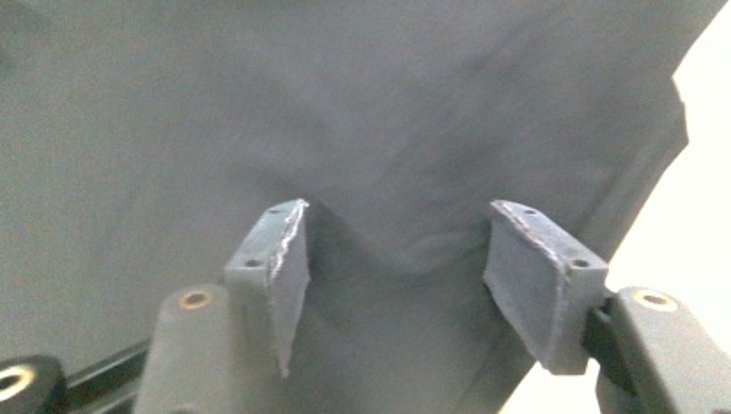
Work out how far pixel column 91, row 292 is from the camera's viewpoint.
The distance from the camera to pixel column 91, row 292 comes out to 16.0 cm.
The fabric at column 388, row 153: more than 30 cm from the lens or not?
no
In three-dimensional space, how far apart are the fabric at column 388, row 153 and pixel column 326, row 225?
In the real scene, the fabric at column 388, row 153 and pixel column 326, row 225 are separated by 3.9 cm, point to point.
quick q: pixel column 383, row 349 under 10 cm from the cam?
no
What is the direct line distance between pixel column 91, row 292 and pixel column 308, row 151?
The distance of pixel column 91, row 292 from pixel column 308, row 151 is about 10.9 cm.
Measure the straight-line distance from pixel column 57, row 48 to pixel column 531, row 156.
Pixel column 531, row 156 lies at a distance from pixel column 57, row 48 of about 22.2 cm.
